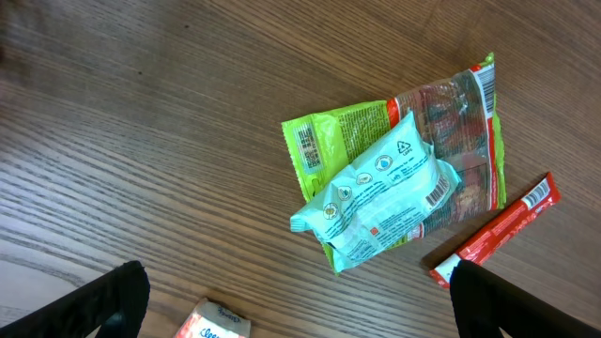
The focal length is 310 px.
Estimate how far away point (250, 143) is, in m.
0.238
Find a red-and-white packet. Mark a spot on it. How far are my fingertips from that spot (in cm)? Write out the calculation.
Where the fingertips would meet: pixel (298, 277), depth ~ 9.5 cm
Red-and-white packet: pixel (543, 196), depth ~ 29.5 cm
Forward = object depth - fingertip depth = 29.5 - 9.5 = 20.0 cm
Right of the fingertips ~ 23.7 cm
Down from the fingertips ~ -0.8 cm
Total distance = sqrt(forward**2 + right**2 + down**2) = sqrt(20.0**2 + 23.7**2 + (-0.8)**2) = 31.0 cm
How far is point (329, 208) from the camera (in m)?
0.225
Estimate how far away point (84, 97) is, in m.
0.210
